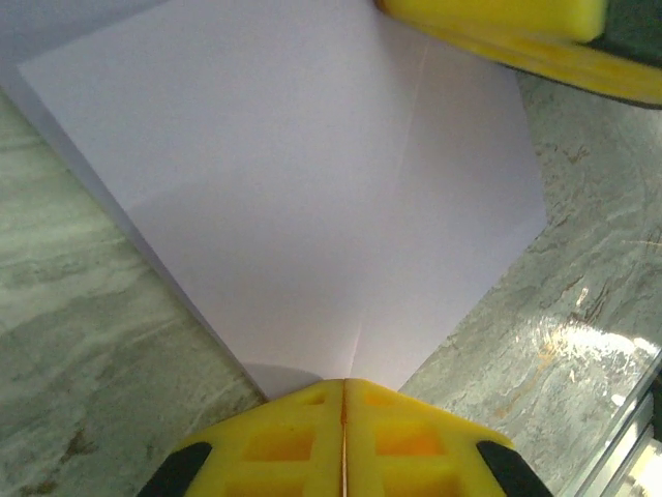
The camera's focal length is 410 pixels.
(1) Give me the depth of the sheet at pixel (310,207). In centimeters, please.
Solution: 8 centimeters
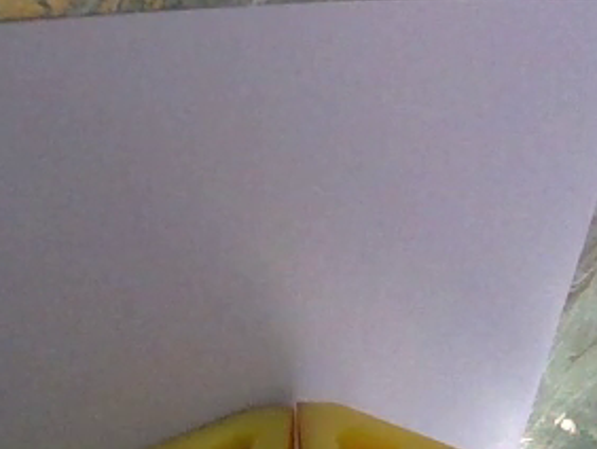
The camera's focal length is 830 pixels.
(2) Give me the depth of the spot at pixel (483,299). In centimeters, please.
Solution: 12 centimeters
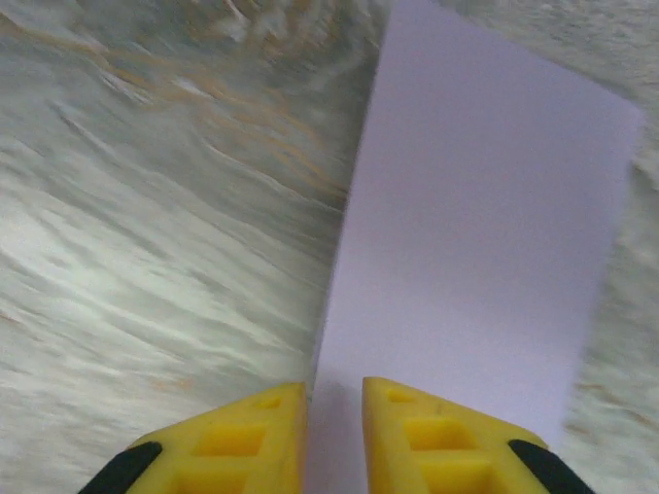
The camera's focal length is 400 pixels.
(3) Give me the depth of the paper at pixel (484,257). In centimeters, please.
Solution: 13 centimeters
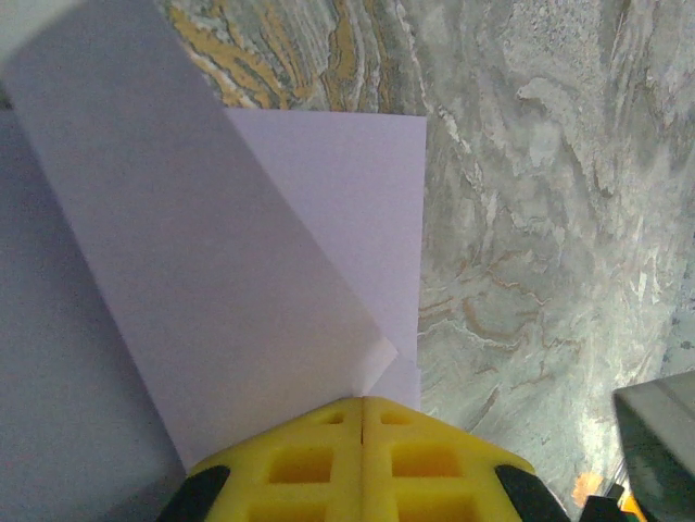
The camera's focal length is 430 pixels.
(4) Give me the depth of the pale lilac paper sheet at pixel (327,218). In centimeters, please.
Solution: 8 centimeters
